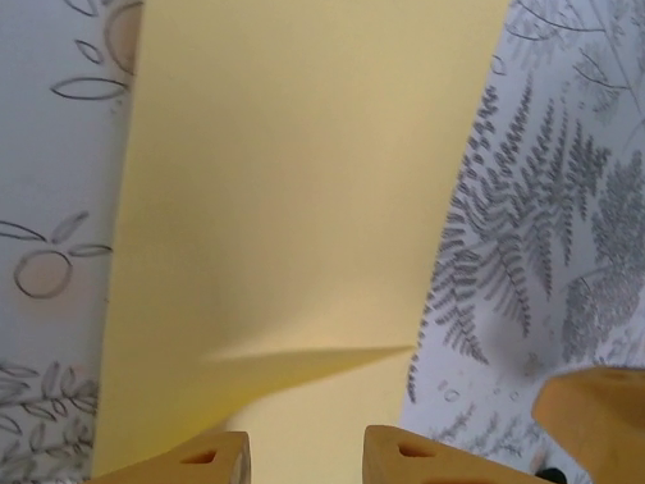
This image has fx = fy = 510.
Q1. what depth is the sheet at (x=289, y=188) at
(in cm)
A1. About 11.0cm.

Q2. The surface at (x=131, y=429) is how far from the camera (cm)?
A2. I'd say 9.6cm.

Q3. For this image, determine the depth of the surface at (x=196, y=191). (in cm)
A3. Close to 9.5cm.

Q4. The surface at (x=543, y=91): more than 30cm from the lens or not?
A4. no

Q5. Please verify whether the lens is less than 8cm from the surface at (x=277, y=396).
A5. no

